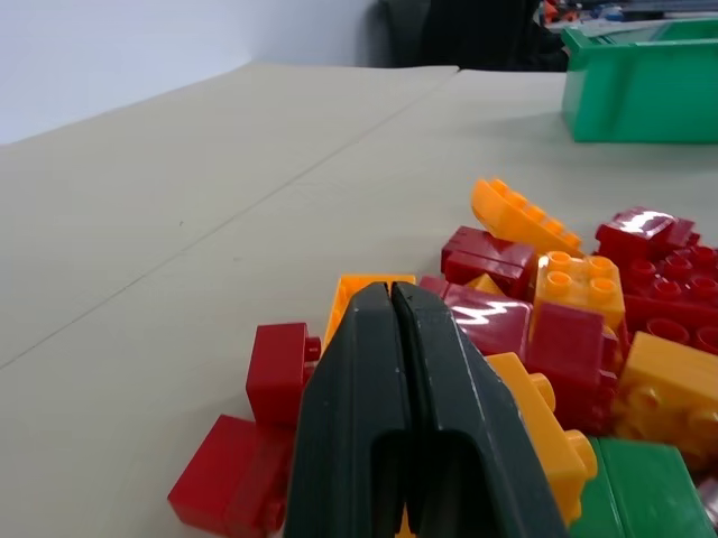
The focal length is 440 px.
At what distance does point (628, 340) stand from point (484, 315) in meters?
0.054

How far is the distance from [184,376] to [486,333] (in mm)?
126

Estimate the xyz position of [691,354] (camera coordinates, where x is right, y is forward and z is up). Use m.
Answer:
(0.102, 0.134, -0.026)

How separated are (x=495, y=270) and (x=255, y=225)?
0.176 m

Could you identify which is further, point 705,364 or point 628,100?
point 628,100

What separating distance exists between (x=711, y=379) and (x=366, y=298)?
113 millimetres

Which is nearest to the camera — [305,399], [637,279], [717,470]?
[305,399]

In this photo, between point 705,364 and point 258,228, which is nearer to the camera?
point 705,364

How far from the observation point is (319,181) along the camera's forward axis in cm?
36.0

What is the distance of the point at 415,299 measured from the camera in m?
0.082

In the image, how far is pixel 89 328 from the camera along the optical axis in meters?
0.223

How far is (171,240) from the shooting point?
0.297 metres

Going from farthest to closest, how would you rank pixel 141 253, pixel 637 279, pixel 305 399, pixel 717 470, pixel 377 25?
pixel 377 25 > pixel 141 253 > pixel 637 279 > pixel 717 470 > pixel 305 399

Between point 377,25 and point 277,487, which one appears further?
point 377,25

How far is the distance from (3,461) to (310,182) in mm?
262

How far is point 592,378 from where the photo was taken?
0.122 meters

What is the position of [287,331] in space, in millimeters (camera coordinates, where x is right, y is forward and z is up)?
(-26, 160, -22)

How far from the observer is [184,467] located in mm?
146

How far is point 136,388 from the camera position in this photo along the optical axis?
7.26 inches

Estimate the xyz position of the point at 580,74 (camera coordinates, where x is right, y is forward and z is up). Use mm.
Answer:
(179, 353, 159)

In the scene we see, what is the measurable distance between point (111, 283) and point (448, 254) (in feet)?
0.639

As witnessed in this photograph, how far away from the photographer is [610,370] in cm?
13.4

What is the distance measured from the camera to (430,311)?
7.7cm
